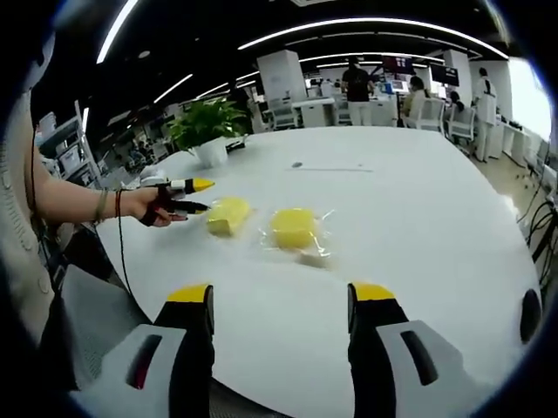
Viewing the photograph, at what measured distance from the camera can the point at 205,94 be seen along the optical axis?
15.880ft

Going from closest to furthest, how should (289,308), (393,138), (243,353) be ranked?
(243,353), (289,308), (393,138)

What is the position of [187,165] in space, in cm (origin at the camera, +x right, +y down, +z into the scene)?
(-59.5, -26.5, 106.5)

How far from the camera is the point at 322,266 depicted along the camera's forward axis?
27.3 centimetres

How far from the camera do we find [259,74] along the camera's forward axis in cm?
466.6

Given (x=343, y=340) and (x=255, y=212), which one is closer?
(x=343, y=340)

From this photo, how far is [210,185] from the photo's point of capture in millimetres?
387

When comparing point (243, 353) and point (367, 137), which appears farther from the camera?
point (367, 137)

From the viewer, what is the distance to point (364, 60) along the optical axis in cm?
403.1

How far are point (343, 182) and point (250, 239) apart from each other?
10.99 inches

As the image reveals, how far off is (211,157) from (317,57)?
20.249 feet

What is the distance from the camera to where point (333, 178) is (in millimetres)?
490

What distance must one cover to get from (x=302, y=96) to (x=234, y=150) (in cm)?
510.6

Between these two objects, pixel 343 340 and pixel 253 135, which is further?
pixel 253 135

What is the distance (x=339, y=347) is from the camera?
0.535ft

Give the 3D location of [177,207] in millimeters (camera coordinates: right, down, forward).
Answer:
(-241, 4, 385)

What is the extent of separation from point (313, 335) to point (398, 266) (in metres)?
0.162

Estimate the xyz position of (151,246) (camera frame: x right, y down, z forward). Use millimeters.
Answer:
(-360, 115, 415)

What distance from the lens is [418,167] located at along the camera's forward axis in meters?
0.444

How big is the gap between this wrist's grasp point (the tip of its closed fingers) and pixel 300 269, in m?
0.160

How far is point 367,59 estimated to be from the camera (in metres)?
3.974

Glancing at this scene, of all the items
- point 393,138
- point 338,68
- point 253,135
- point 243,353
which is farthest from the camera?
point 338,68

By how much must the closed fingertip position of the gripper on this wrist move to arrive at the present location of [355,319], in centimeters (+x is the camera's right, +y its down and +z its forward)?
(2.5, -0.1, -5.6)

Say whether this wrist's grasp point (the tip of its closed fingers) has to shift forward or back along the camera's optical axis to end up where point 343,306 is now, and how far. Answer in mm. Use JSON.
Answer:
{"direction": "forward", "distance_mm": 80}

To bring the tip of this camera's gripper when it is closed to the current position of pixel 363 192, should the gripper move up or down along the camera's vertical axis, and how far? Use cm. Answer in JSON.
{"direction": "up", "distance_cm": 8.7}

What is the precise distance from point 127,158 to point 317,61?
6.928m

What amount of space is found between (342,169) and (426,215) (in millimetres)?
294
